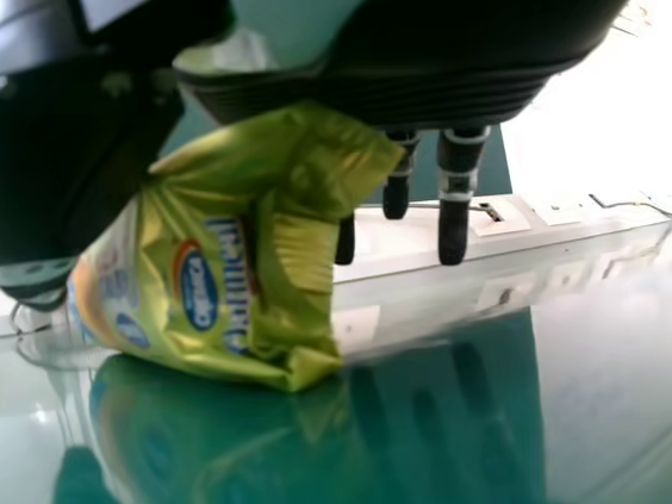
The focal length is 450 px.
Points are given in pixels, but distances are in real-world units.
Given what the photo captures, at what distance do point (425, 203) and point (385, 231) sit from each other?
0.11 m

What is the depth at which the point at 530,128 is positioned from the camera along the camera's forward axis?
79.0 centimetres

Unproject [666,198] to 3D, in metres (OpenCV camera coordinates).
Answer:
(0.743, -0.120, 0.841)

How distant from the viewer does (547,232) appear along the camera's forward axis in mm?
647

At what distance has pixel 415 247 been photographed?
565 millimetres

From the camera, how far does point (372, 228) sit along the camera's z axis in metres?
0.57

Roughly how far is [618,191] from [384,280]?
61.7 cm

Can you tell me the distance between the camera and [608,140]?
87.7 centimetres

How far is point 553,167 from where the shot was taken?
31.58 inches

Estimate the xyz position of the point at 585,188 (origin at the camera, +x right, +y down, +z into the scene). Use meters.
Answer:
(0.481, -0.122, 0.782)

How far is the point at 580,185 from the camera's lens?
822mm

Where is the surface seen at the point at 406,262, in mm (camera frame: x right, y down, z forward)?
(88, 13, 550)

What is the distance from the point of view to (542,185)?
30.92 inches

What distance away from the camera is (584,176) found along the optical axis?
2.731ft

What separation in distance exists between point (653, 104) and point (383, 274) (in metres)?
0.99

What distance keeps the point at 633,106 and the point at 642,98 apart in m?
0.07

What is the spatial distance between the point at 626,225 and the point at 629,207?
4.0cm
